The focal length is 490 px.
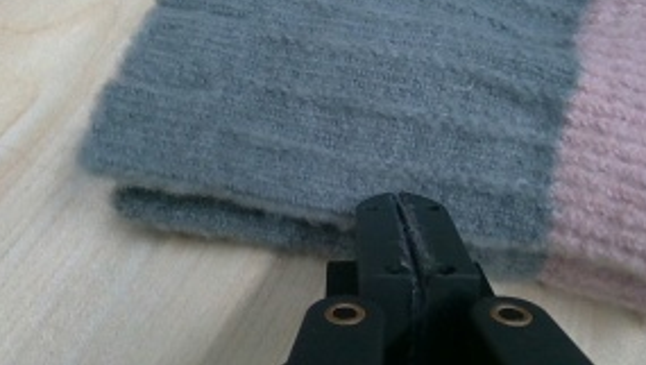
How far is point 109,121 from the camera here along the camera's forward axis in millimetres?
118

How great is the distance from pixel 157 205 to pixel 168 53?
0.04 m

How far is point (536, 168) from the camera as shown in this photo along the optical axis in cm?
10.5

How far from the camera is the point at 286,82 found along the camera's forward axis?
0.398 feet

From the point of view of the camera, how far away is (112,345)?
0.10 m

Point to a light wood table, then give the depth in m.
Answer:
(10, 307), 0.106 m

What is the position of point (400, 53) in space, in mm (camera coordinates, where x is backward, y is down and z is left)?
(-122, -32, -19)

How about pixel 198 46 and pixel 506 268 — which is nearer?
pixel 506 268

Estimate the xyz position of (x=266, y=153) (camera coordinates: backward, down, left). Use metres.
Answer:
(-0.116, -0.007, 0.013)

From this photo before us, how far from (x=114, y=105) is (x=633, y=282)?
0.412 ft

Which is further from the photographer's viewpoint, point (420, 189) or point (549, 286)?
point (549, 286)

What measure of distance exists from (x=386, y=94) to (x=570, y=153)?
0.142 ft

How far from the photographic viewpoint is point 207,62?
125 millimetres

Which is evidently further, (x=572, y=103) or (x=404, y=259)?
(x=572, y=103)

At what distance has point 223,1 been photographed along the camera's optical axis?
0.443 ft

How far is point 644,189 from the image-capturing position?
97 millimetres

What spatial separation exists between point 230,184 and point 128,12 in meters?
0.06

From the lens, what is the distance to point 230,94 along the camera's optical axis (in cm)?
12.1
